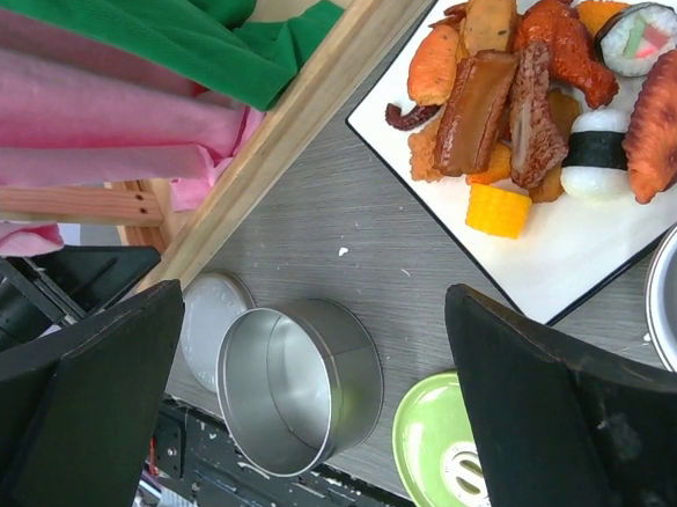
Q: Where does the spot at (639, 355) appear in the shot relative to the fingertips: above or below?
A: In the shot, the spot at (639, 355) is below the fingertips.
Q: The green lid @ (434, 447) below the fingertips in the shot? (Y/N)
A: Y.
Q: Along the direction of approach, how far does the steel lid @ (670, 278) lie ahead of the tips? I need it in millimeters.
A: Close to 49 millimeters.
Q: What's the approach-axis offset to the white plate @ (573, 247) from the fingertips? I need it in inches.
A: Roughly 3.2 inches ahead of the tips.
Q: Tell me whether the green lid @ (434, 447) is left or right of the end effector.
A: Should be right.
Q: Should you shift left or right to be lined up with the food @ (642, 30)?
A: Confirmed: right.
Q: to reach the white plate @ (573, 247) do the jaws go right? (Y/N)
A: Y
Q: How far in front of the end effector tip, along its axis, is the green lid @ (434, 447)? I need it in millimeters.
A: Something like 10 millimeters.
